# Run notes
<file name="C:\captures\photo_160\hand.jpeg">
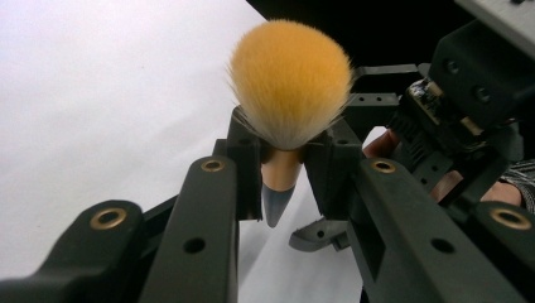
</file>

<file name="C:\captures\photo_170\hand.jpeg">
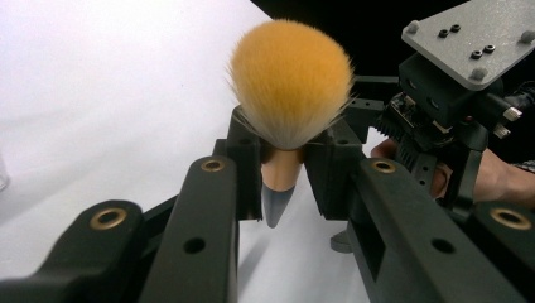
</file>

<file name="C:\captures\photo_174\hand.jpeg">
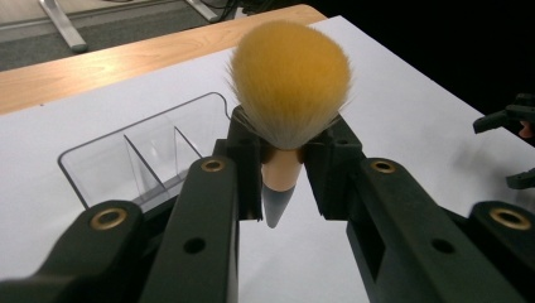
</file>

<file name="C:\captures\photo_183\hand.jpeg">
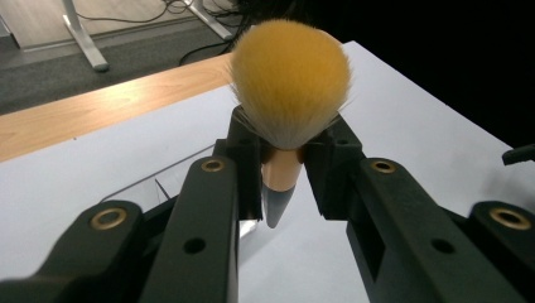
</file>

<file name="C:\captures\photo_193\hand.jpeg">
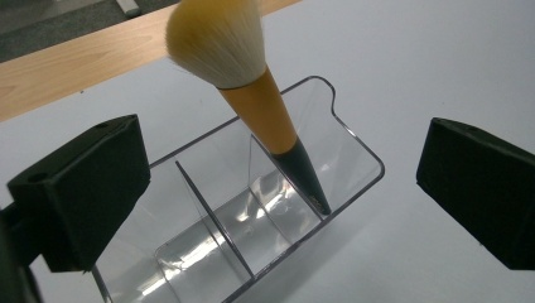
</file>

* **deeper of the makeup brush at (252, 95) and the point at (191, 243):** the point at (191, 243)
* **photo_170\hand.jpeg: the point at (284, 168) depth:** 10.9 centimeters
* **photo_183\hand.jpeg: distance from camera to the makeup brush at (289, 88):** 7.6 centimeters
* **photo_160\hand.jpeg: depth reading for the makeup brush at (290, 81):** 7.6 centimeters
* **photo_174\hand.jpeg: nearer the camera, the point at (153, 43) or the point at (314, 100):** the point at (314, 100)
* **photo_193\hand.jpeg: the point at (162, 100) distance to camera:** 25.1 centimeters
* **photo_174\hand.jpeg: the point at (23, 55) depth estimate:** 114.7 centimeters
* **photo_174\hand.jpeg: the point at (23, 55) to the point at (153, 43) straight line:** 111.3 centimeters
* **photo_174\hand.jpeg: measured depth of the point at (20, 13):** 129.6 centimeters
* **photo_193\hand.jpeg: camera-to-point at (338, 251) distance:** 20.1 centimeters
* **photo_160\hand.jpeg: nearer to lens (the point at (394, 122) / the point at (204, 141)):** the point at (394, 122)
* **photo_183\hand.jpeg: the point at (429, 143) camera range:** 46.7 centimeters
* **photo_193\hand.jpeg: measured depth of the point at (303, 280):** 19.0 centimeters
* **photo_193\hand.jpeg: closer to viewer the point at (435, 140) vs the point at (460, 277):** the point at (435, 140)
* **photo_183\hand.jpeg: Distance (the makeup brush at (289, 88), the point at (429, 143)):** 47.5 centimeters
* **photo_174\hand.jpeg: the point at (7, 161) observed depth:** 26.3 centimeters
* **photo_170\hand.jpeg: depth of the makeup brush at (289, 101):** 7.8 centimeters
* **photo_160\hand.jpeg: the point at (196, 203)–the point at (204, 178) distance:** 1.1 centimeters
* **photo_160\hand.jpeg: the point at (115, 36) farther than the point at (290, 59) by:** 19.5 centimeters
